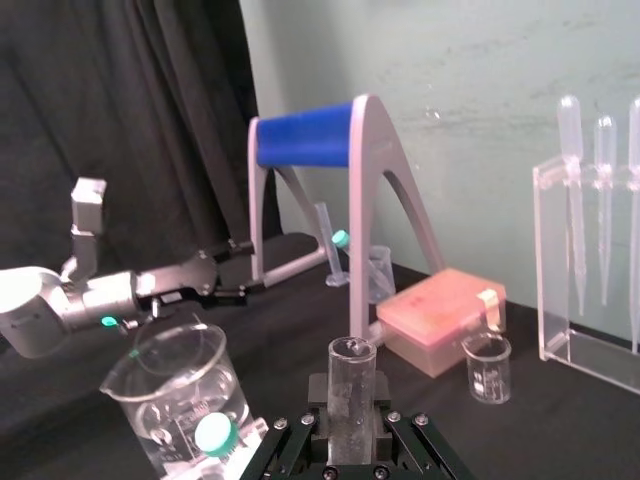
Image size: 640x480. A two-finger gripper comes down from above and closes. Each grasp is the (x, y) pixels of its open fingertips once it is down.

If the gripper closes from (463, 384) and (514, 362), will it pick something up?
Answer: Yes

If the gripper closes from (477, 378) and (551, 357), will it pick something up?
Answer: No

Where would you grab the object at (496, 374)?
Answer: [[454, 372], [524, 373]]

